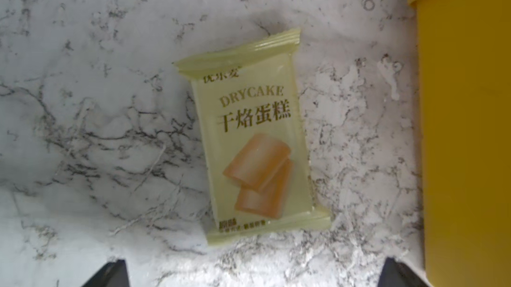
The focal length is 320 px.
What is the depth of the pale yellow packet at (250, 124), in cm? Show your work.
Actual size ≈ 7.2 cm
Edge pixels: (237, 47), (268, 231)
Apparent size = √((268 - 237)² + (231 - 47)²) = 187 px
Depth = focal length × actual size / apparent size = 320 × 7.2 / 187 = 12.3 cm
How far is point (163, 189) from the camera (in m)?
0.142
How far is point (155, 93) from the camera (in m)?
0.143
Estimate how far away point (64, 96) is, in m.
0.140
